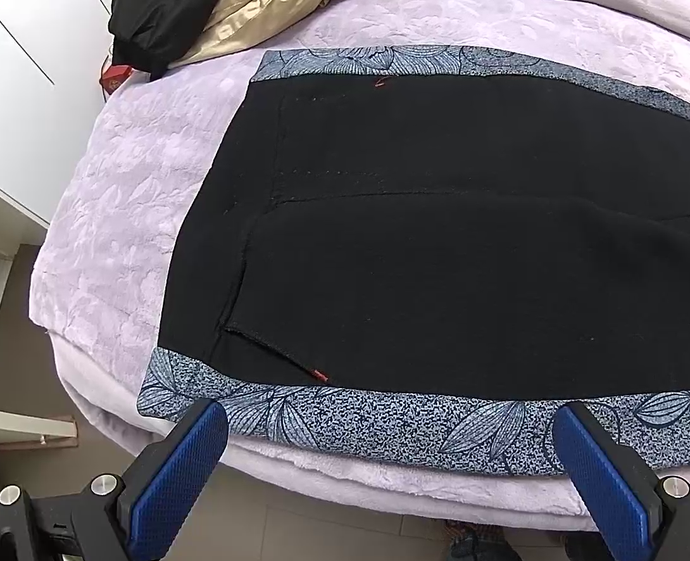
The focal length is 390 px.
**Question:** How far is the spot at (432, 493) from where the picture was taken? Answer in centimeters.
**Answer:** 21.5

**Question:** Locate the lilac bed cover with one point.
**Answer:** (144, 186)

